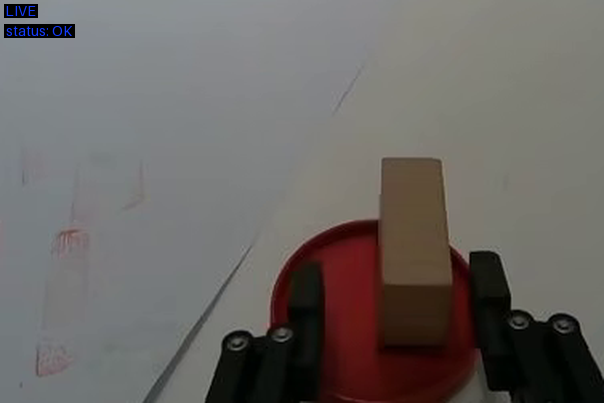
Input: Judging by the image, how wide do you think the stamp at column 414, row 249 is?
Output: I'd put it at 0.019m.
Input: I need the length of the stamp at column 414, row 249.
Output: I'd say 0.053m.
